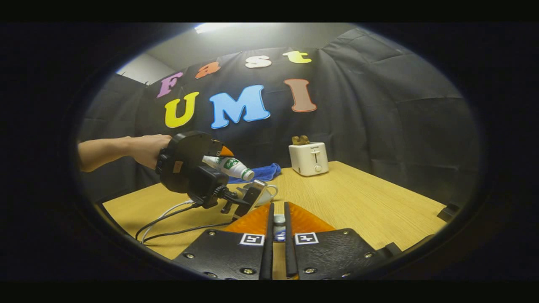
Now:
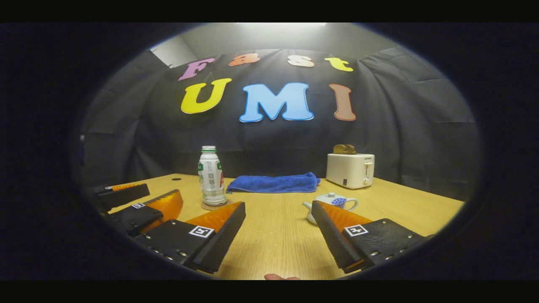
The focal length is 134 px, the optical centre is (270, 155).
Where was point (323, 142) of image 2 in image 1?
[285, 135]
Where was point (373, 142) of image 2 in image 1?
[338, 129]
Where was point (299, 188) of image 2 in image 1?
[260, 178]
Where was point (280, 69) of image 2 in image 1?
[239, 74]
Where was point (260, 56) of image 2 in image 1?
[221, 64]
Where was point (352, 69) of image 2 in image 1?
[311, 59]
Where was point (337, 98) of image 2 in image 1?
[293, 93]
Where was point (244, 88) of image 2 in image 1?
[210, 99]
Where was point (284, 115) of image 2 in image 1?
[245, 118]
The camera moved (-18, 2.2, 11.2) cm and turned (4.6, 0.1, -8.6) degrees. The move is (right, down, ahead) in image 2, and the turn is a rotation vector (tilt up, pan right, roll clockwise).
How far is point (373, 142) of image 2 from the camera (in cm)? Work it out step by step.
Match in image 1: (338, 129)
Lens distortion: too large to triangulate
Estimated depth ≈ 59.3 cm
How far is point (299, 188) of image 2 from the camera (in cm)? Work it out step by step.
Match in image 1: (260, 178)
Lens distortion: too large to triangulate
Estimated depth ≈ 47.3 cm
